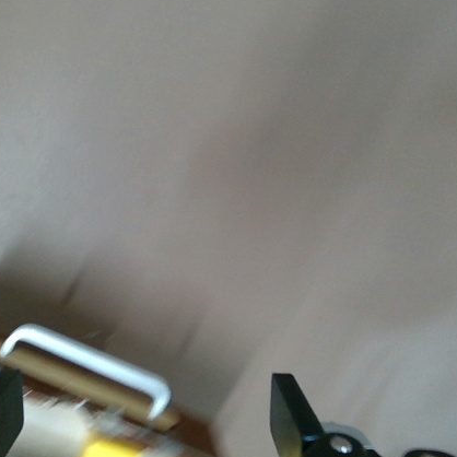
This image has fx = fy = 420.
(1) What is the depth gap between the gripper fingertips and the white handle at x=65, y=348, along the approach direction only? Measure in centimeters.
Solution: 23 centimeters.
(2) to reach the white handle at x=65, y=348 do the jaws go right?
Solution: No.
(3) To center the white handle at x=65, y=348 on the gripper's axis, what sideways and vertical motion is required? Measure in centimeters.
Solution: 10 centimeters left; 8 centimeters down.
